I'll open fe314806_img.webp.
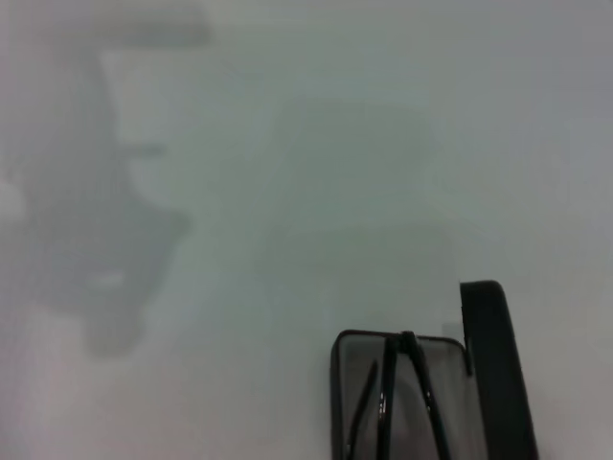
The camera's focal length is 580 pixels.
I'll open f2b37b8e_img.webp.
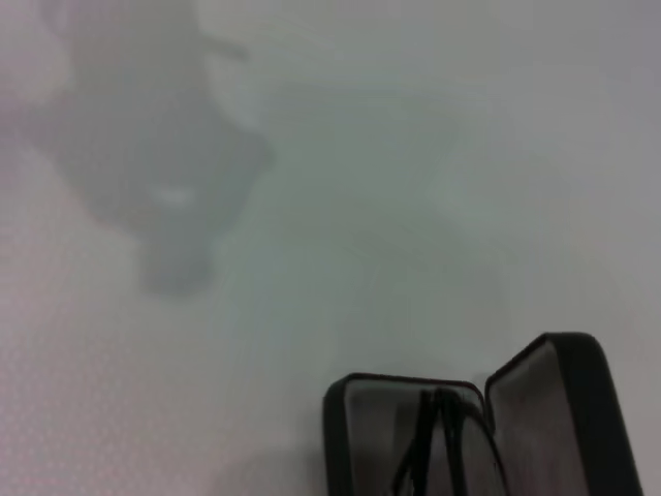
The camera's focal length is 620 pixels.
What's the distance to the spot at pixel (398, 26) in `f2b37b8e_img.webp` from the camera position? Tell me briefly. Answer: That's 318 millimeters.
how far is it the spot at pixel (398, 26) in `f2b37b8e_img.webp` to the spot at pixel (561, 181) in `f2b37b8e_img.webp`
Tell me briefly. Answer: approx 114 millimeters
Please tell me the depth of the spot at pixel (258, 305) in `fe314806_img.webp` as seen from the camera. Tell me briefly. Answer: The spot at pixel (258, 305) in `fe314806_img.webp` sits about 270 millimeters away.
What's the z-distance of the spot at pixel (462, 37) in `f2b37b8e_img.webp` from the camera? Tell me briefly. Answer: Roughly 335 millimeters.
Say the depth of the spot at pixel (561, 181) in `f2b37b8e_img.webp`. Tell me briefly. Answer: Roughly 322 millimeters.
